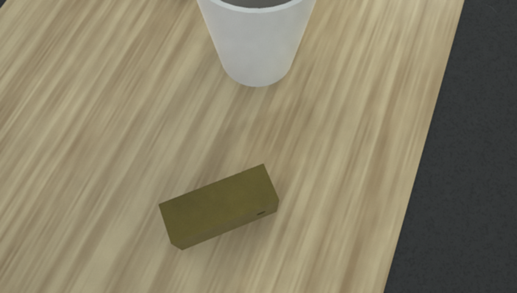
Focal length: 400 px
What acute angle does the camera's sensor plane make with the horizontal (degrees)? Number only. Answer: 20
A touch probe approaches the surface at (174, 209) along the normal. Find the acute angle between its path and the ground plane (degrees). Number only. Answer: 90
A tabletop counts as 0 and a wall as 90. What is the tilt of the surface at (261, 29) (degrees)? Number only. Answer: 83
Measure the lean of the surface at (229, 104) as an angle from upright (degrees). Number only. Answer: 90
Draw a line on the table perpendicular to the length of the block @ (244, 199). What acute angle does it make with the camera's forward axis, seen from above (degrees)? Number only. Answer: 22
